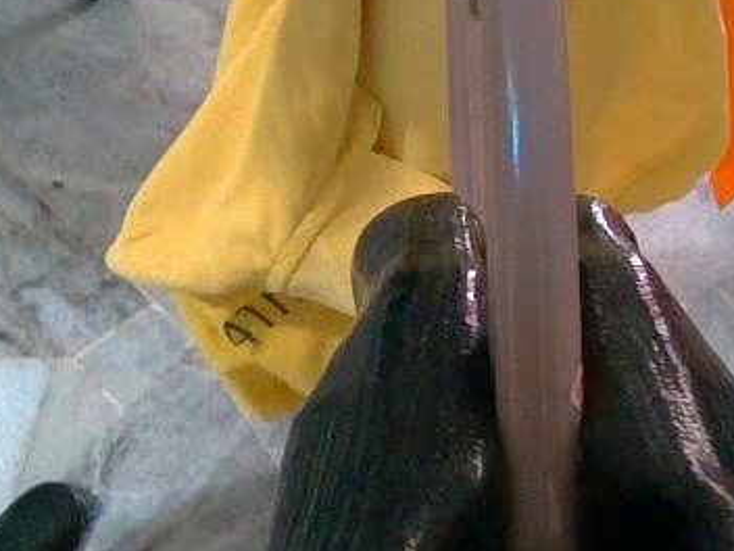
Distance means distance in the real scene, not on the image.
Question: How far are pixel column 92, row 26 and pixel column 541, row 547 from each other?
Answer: 111.5 cm.

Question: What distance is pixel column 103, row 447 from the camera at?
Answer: 80.5 cm.

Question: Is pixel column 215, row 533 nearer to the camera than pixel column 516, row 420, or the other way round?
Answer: Pixel column 516, row 420.

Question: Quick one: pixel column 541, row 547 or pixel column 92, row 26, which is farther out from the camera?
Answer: Pixel column 92, row 26.

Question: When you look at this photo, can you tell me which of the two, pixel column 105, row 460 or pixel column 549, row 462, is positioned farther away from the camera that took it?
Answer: Pixel column 105, row 460.

